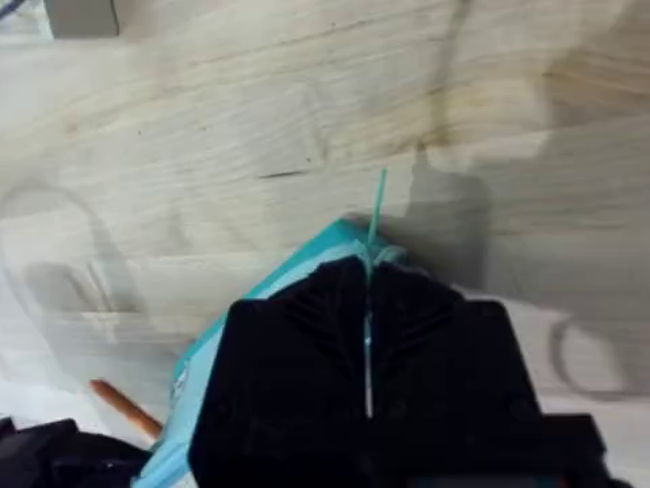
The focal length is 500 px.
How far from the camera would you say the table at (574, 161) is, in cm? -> Looks like 20.2 cm.
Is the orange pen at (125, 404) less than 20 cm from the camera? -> nope
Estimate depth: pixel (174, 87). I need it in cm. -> About 29.8 cm from the camera.
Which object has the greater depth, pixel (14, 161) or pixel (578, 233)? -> Pixel (14, 161), by depth.
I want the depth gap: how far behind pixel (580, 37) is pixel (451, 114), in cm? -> It's 3.7 cm deeper.
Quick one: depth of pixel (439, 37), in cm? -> Roughly 21.1 cm.
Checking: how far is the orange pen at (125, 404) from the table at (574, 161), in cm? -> roughly 42.6 cm
